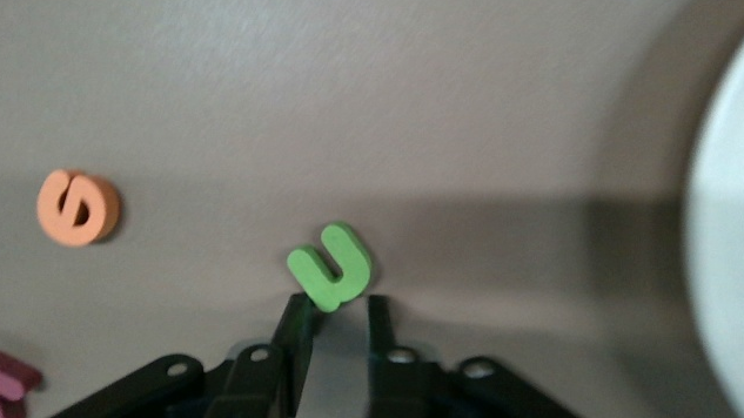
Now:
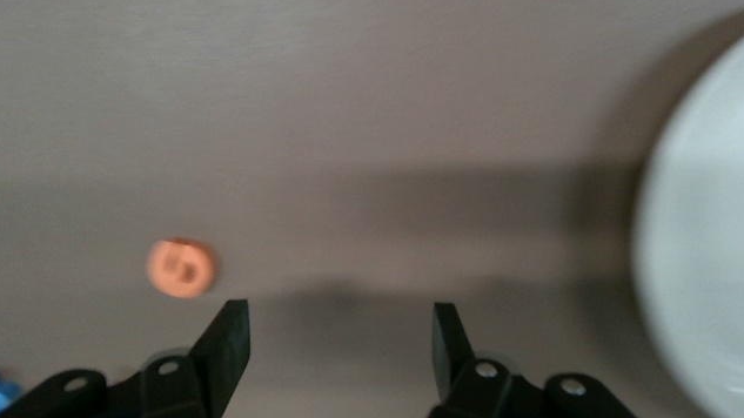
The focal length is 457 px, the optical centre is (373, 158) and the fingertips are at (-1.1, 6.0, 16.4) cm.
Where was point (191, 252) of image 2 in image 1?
[87, 187]
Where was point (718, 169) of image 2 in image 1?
out of view
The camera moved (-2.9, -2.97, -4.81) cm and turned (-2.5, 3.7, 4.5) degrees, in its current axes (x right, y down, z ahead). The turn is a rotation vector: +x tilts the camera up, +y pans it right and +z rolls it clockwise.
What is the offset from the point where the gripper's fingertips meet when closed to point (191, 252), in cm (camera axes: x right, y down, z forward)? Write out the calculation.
Match in image 1: (87, 187)
Lens distortion: small
Without the rotation = (87, 187) rotated by (2.5, -3.7, -4.5) degrees = (48, 192)
Disparity in x = 48 − 191 = -143 px
Pixels from centre = 48 − 373 = -325 px
Depth = (focal length × move right − pixels from centre × move ahead) ÷ disparity = (457 × (-2.9) − (-325) × (-4.81)) ÷ (-143) = (-1325.3 − 1563.25) ÷ (-143) = -2888.55 ÷ (-143) = 20.2 cm
Right of the camera = (x − centre x) × depth ÷ focal length = (191 − 373) × 20.2 ÷ 457 = -8.0 cm
Down from the camera = (y − centre y) × depth ÷ focal length = (252 − 158) × 20.2 ÷ 457 = 4.2 cm
Offset = (right, down, depth) − fingertips = (-8.0, 4.2, 20.2) − (-1.1, 6.0, 16.4) = (-6.9, -1.8, 3.8) cm
Would the fingertips close on that exact spot? no
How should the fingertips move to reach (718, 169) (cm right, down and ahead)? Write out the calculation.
Match in image 1: out of view, so can't triangulate
Depth ≈ 19.0 cm
Right of the camera ≈ 14.6 cm
Down from the camera ≈ 0.5 cm
Offset = (right, down, depth) − fingertips = (14.6, 0.5, 19.0) − (-1.1, 6.0, 16.4) = (15.7, -5.5, 2.6) cm
Would the fingertips close on that exact spot? no
